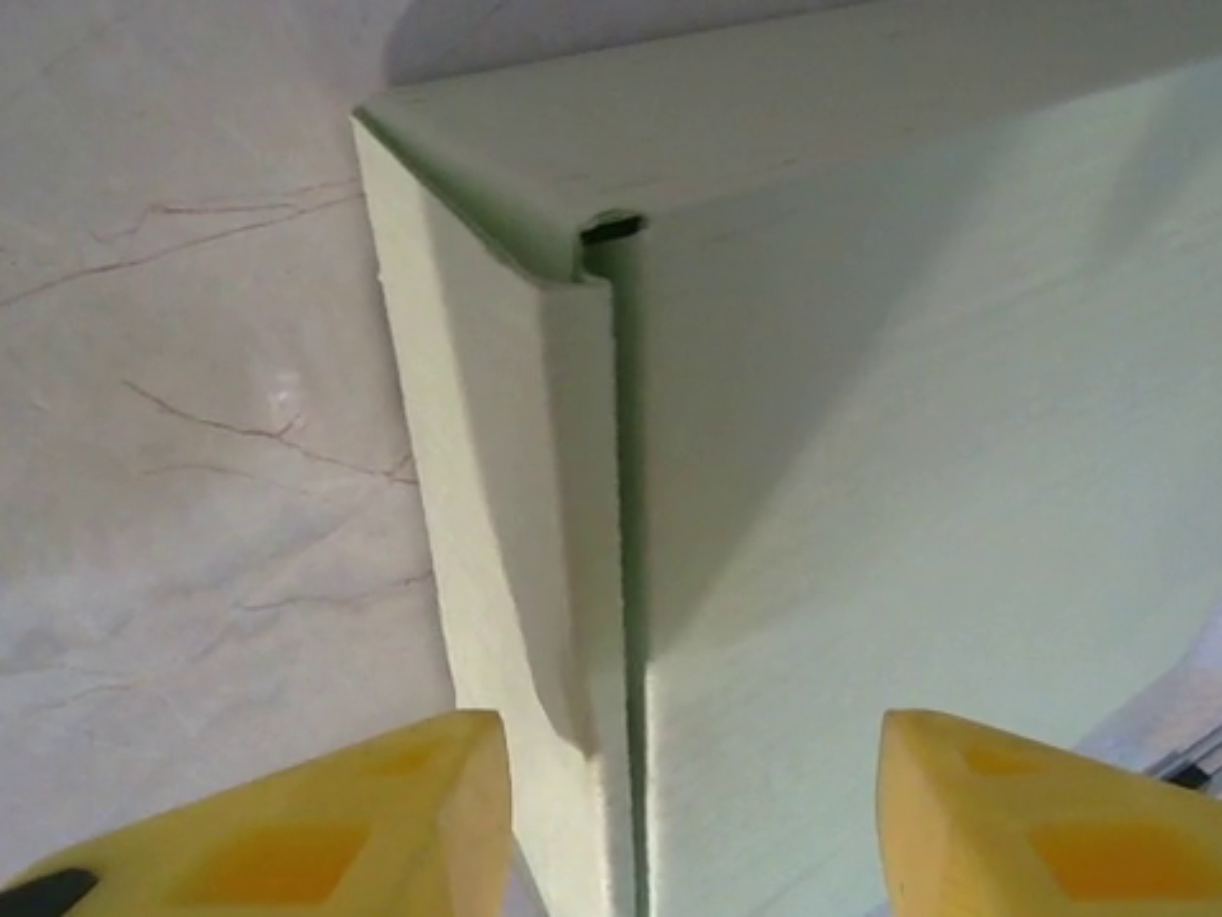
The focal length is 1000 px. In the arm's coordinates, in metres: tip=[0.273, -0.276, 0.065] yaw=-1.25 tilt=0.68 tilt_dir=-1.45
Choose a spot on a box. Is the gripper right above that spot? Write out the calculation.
Box: pixel (871, 357)
Going straight down, the gripper lands at: (662, 729)
Offset right in the picture ≈ 0.023 m
Offset up in the picture ≈ 0.034 m
Picture right, in the arm's axes = (cos(yaw), sin(yaw)) = (cos(-1.25), sin(-1.25)) = (0.315, -0.949)
Picture up, in the arm's axes = (-sin(yaw), cos(yaw)) = (0.949, 0.315)
Move = offset right × picture right + offset up × picture up = 0.023 × (0.315, -0.949) + 0.034 × (0.949, 0.315) = (0.040, -0.011) m
New position = tip + move = (0.273, -0.276) + (0.040, -0.011) = (0.313, -0.287) m
Length of the move = √(0.040² + (-0.011)²) = 0.041 m
Lined up (within 0.02 m)? 0.041 ≥ 0.02, so no
